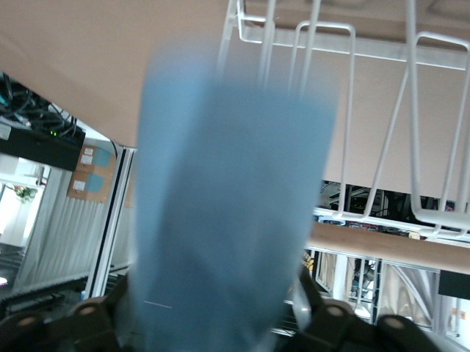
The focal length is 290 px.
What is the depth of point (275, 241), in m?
0.09
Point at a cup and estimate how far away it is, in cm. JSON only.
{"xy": [227, 213], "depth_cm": 8.8}
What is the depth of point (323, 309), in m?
0.11
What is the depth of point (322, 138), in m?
0.09
